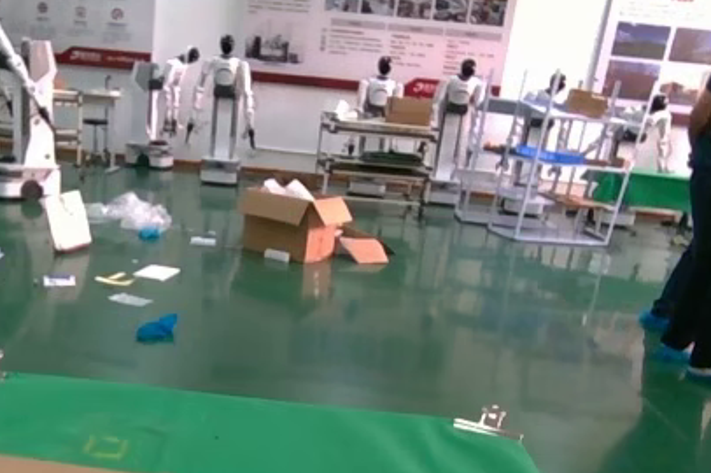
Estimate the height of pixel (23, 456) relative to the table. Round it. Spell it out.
Zero centimetres.

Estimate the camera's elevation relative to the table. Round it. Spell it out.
Thirty-six centimetres.

